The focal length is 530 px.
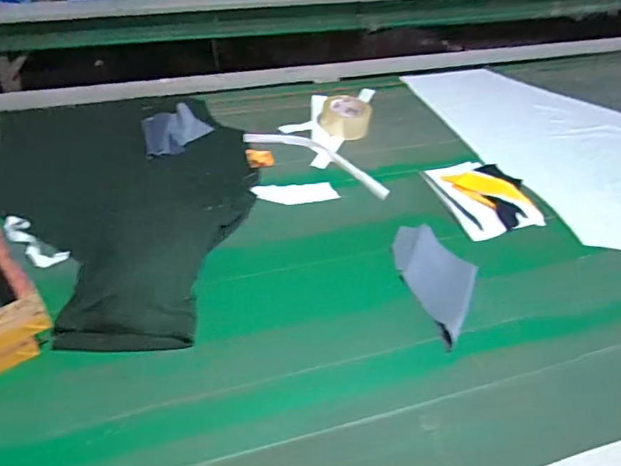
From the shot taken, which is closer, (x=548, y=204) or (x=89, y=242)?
(x=89, y=242)

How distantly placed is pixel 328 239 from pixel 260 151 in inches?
10.24

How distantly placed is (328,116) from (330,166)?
0.163 meters

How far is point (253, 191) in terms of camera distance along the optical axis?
94.3 centimetres

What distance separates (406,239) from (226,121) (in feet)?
1.630

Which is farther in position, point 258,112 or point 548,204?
point 258,112

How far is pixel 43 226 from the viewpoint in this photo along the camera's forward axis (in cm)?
85.4

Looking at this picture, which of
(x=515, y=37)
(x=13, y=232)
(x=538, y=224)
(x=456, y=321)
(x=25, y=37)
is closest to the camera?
(x=456, y=321)

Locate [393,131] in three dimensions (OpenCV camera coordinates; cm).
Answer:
(18.2, -22.3, 116.7)

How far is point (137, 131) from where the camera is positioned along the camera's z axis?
1.063 meters

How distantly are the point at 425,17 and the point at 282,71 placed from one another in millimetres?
974

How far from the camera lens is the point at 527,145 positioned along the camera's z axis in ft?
3.766

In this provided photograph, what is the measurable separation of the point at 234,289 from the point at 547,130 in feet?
2.658

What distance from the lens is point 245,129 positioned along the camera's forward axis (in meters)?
1.115

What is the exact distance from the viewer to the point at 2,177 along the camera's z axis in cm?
94.4

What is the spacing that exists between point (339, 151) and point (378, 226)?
23.6 centimetres

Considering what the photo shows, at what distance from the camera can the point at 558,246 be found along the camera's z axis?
89.4 cm

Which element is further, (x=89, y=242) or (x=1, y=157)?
(x=1, y=157)

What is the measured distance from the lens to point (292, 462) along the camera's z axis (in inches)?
24.00

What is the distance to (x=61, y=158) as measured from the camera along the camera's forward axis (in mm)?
1000

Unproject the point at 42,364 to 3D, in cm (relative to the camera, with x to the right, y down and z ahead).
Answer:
(-33.8, 16.6, 65.4)

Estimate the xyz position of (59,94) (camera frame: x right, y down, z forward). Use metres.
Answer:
(-0.578, -0.319, 1.197)

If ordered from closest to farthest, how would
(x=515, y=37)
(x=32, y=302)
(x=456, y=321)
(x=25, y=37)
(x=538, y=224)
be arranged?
1. (x=32, y=302)
2. (x=456, y=321)
3. (x=538, y=224)
4. (x=25, y=37)
5. (x=515, y=37)
